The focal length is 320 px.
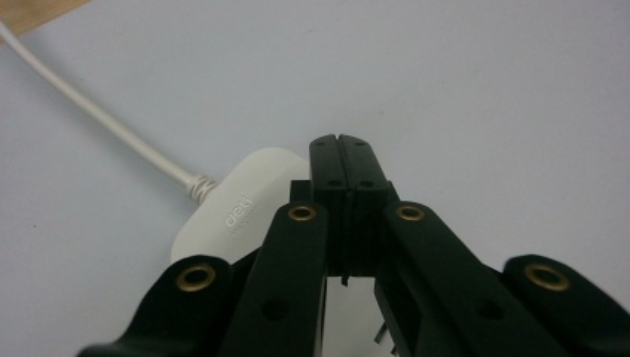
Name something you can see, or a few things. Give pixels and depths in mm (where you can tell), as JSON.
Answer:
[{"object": "cord", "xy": [103, 118]}, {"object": "strip", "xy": [238, 213], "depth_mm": 127}]

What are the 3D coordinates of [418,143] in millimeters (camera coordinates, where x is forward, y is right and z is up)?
(176, 56, 19)

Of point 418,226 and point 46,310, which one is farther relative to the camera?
point 46,310

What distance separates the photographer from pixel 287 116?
0.18m

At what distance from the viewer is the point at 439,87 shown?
0.19 m

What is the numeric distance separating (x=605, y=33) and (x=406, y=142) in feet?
0.54

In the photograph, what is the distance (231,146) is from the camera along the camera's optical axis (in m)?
0.18

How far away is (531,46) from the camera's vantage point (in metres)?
0.21

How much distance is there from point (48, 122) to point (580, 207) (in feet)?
0.95

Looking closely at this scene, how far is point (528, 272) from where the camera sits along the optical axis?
61 millimetres

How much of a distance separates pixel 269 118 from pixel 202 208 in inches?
2.99

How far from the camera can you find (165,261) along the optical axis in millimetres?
149

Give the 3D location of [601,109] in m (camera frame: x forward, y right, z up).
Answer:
(0.184, 0.164, 0.040)

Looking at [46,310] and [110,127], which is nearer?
[46,310]

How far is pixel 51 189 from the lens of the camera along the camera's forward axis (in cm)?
16.7

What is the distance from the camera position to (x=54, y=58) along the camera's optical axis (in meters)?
0.21

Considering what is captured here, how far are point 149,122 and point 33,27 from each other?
0.429 ft

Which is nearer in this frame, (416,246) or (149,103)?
(416,246)
